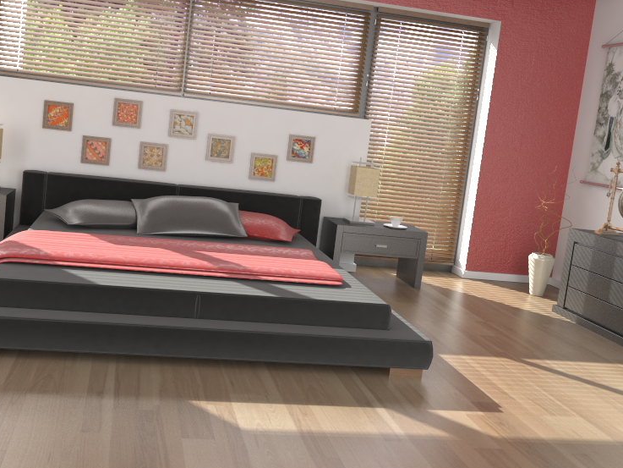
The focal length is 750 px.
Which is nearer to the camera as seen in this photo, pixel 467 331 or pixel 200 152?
pixel 467 331

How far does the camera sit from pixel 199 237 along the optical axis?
4.84m

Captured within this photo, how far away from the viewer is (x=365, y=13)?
5.95 m

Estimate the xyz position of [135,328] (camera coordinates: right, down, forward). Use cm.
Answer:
(-75, 40, 319)

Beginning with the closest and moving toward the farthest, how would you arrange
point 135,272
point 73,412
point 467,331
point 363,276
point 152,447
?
point 152,447, point 73,412, point 135,272, point 467,331, point 363,276

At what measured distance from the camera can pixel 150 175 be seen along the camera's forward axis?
5.49 m

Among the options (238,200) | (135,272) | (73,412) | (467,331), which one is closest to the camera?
(73,412)

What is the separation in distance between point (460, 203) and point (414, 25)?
5.00ft

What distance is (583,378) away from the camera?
12.8 feet

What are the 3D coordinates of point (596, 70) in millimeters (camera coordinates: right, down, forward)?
(2291, -1315, 6105)

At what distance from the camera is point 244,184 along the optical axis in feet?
18.6

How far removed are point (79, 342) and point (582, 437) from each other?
210 centimetres

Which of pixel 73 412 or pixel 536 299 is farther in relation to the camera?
pixel 536 299

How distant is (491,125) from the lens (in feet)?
20.2

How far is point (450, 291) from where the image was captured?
18.6ft

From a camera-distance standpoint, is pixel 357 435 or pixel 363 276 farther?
pixel 363 276

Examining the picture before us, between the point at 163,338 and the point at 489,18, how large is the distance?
4079 millimetres

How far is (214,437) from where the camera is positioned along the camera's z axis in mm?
2627

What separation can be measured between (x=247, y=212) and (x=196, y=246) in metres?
0.91

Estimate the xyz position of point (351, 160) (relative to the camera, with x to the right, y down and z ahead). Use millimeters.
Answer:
(307, -572, 5823)

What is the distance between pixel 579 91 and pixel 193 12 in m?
3.23

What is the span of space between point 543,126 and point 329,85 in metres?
1.82

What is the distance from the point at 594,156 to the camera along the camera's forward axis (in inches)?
237
